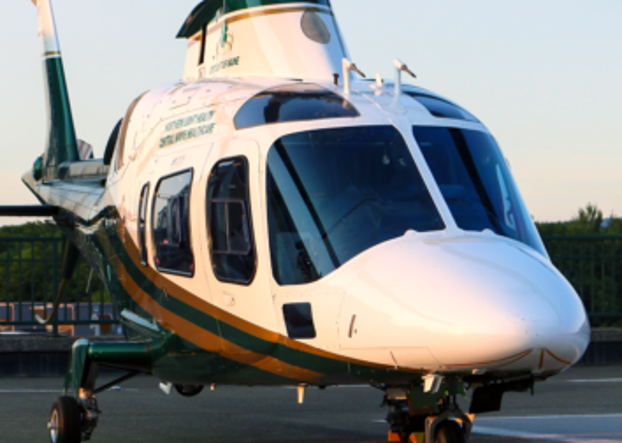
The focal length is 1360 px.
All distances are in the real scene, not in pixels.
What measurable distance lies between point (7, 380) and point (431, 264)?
1203 centimetres

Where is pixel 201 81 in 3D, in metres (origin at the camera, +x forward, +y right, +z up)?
(9.88, -0.80, 1.02)

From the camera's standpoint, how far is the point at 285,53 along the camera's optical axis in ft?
31.5

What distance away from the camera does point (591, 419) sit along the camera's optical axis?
40.8 ft

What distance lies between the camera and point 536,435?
1110 centimetres

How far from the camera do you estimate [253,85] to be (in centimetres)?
907

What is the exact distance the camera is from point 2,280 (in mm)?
20018

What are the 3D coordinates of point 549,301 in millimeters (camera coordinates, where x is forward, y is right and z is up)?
(6928, 1197, -402)

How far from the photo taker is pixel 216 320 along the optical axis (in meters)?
8.73

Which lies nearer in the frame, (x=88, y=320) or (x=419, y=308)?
(x=419, y=308)

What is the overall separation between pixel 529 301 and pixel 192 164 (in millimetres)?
2972

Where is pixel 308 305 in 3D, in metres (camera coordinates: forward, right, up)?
(7.77, -0.02, -0.47)

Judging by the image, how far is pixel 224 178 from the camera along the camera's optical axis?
28.0 feet

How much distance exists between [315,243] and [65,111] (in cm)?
730

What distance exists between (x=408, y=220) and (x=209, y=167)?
5.52ft

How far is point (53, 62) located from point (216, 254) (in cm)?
697

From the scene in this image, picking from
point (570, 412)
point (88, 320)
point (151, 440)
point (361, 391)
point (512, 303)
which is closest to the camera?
point (512, 303)

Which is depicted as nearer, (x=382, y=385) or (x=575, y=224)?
(x=382, y=385)

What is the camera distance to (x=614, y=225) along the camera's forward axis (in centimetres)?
5054

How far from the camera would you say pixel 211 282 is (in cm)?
871

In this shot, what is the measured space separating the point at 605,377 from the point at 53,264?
26.7ft

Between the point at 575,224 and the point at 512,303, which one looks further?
the point at 575,224

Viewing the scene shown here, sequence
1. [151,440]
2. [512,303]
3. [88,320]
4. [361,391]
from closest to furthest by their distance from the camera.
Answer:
[512,303] → [151,440] → [361,391] → [88,320]
